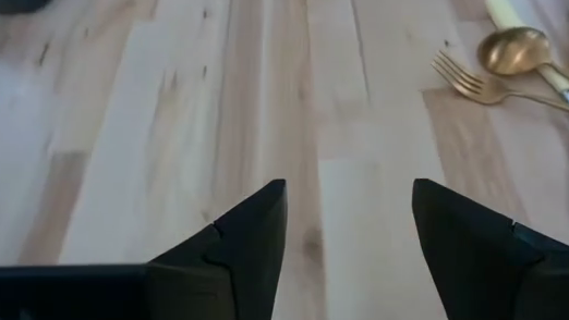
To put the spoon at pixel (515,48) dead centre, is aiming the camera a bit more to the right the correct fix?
yes
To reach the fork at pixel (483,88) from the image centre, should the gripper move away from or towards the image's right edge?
towards
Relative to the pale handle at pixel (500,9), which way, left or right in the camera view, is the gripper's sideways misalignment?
left
